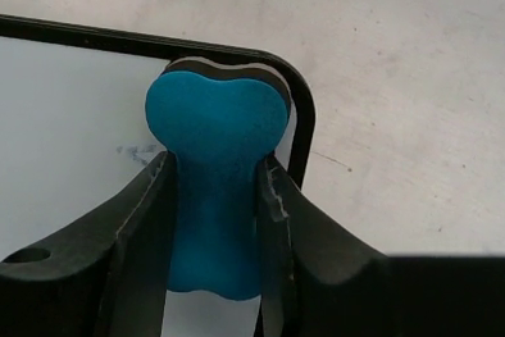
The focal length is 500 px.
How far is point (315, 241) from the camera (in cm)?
8.4
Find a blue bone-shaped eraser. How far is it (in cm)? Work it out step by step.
Location: (219, 115)
Opposite edges: (198, 289), (222, 66)
Size in pixels = √((222 - 198)² + (289 - 66)²) = 224 px
True size ≈ 6.3 cm
Depth = focal length × true size / size in pixels = 500 × 6.3 / 224 = 14.1 cm
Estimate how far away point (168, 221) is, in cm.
12.7
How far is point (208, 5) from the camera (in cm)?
37.3
